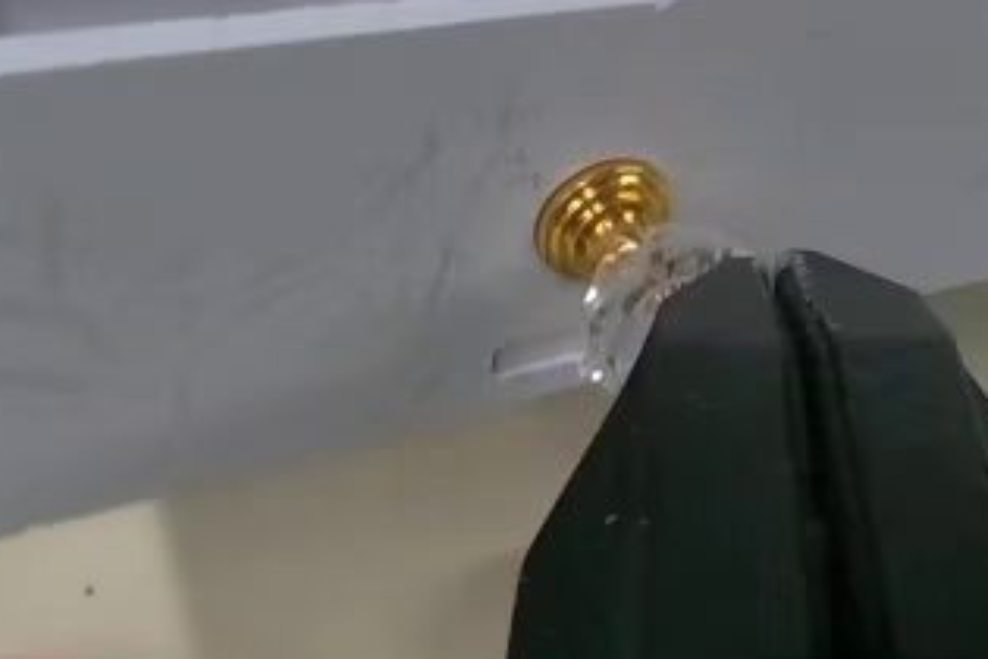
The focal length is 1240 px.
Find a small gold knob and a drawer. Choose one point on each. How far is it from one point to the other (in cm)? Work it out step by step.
Small gold knob: at (603, 214), depth: about 11.1 cm
Drawer: at (374, 246), depth: about 10.5 cm
Gap across the image: about 1.9 cm
Depth gap = 11.1 - 10.5 = 0.6 cm
Distance = sqrt(gap across the image^2 + depth gap^2) = sqrt(1.9^2 + 0.6^2) = 2.0 cm
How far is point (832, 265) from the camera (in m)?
0.10
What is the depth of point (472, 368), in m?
0.12
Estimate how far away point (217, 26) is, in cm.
9.0
